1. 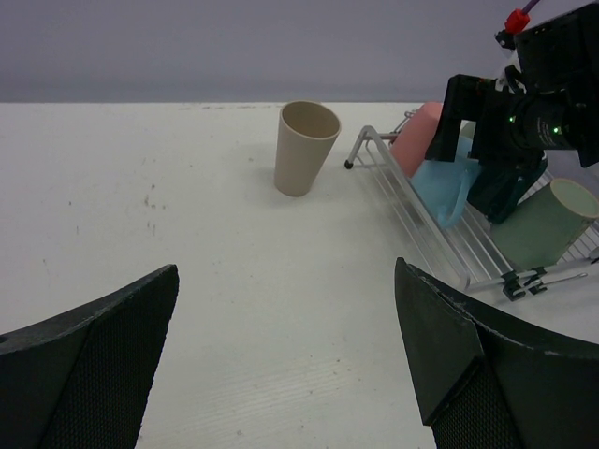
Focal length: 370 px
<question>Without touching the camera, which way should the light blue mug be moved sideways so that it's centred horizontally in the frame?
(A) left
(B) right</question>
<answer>(A)</answer>
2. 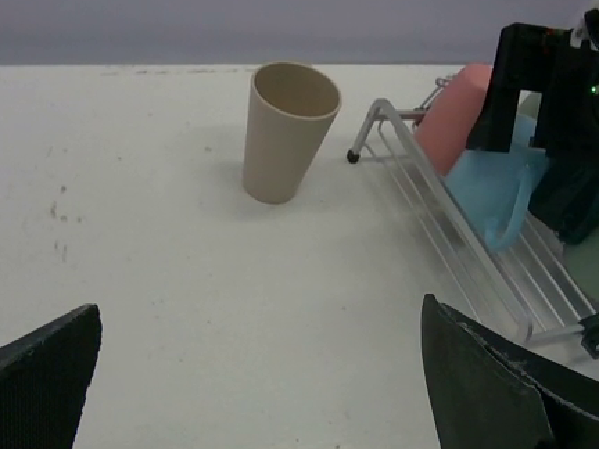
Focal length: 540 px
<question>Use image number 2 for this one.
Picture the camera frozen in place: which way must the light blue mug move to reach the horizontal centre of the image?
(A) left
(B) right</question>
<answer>(A)</answer>
